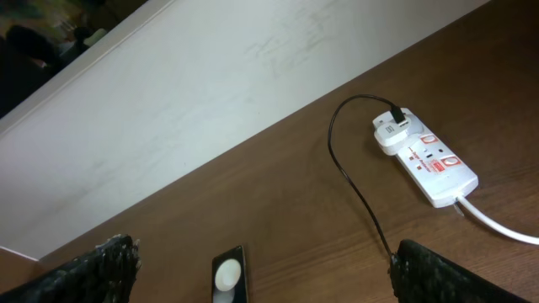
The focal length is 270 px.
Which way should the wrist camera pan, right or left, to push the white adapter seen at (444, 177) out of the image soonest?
Left

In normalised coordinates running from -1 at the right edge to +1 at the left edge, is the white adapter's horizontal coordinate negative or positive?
Negative

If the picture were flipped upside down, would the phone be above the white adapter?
Yes

